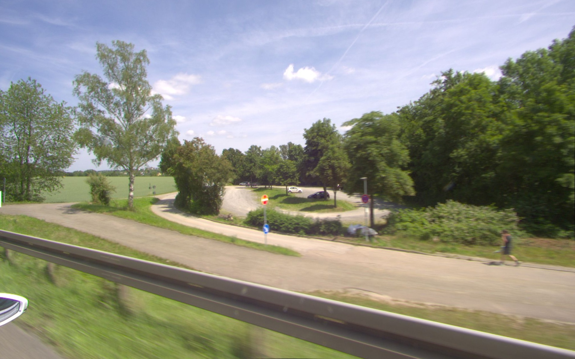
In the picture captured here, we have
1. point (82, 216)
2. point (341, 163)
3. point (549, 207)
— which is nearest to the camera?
point (549, 207)

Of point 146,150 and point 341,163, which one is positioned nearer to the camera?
point 146,150

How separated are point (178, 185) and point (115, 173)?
1648cm

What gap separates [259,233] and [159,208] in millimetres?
24768

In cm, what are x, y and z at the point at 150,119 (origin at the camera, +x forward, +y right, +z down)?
(2924, -1364, -623)

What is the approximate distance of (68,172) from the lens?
43024mm

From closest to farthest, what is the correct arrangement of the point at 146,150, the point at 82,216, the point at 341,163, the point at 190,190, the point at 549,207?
the point at 549,207, the point at 82,216, the point at 146,150, the point at 341,163, the point at 190,190

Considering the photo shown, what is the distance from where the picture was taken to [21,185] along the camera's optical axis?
37.6 m

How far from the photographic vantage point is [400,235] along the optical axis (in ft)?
66.8

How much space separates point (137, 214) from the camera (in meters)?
25.3

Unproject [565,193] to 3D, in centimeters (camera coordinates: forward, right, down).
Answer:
(2069, 1953, 55)

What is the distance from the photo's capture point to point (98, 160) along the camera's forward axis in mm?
26312

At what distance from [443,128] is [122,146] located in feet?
98.6

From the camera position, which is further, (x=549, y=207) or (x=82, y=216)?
(x=82, y=216)

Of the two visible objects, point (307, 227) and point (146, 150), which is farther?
point (146, 150)

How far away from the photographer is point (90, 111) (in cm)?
2794

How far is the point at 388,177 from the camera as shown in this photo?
1943cm

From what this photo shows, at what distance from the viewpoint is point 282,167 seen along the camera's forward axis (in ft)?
183

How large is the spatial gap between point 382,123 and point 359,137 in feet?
5.84

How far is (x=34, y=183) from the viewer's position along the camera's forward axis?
39.5 metres

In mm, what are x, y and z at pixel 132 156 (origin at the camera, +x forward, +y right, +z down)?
(27548, -14548, -2550)

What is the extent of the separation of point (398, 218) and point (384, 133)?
23.0 feet

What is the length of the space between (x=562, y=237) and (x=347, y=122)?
16.2 m
